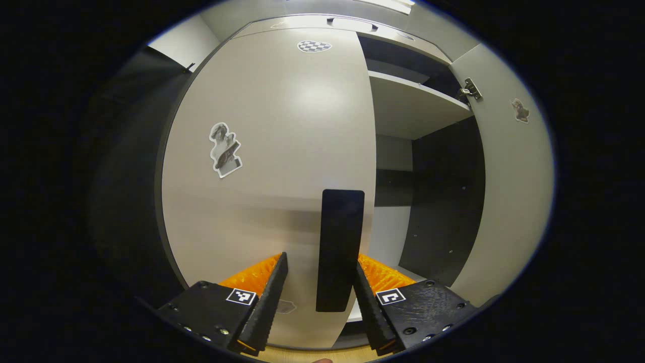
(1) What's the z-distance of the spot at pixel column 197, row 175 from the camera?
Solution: 5.0 in.
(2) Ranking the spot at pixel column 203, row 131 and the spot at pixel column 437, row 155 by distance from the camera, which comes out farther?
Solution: The spot at pixel column 437, row 155.
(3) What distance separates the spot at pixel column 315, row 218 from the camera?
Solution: 5.4 in.
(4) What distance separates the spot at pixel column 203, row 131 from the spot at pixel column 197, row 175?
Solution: 2.1 in.
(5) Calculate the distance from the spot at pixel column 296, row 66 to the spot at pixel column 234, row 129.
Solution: 4.2 in.
